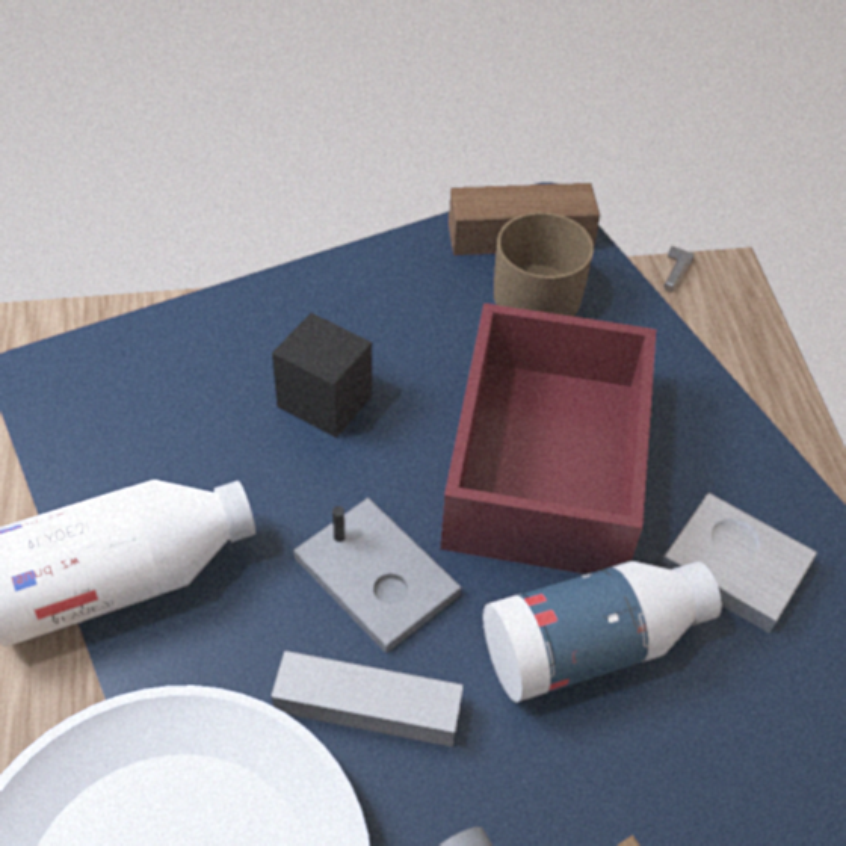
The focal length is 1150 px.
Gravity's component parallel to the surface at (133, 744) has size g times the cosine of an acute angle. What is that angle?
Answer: approx. 46 degrees
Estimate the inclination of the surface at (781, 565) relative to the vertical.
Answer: approx. 90 degrees
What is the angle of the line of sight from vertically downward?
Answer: approx. 39 degrees
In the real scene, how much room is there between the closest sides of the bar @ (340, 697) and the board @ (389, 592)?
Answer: approx. 0.018 m
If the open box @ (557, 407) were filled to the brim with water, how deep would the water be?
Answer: approx. 0.046 m
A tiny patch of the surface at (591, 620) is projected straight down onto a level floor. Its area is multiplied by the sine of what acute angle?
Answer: approx. 71 degrees
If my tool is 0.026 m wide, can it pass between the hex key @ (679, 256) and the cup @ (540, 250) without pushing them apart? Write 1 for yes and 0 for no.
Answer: 1
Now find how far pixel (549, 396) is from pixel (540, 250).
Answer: approx. 0.120 m
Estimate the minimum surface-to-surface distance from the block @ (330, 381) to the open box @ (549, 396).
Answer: approx. 0.059 m
